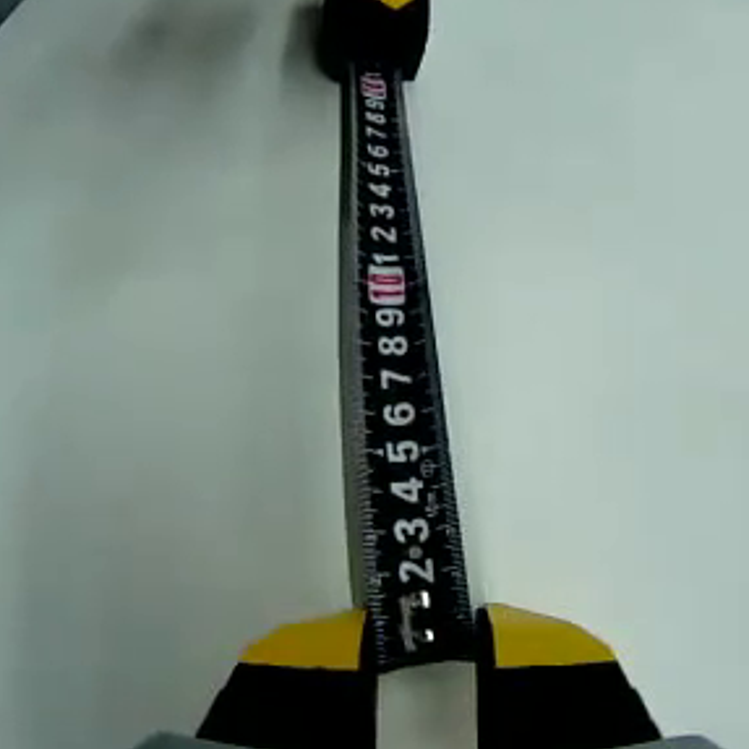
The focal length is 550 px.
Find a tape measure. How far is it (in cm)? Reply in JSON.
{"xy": [400, 473], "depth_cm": 12.6}
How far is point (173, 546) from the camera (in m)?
0.128
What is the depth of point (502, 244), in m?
0.184
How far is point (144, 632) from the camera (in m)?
0.116
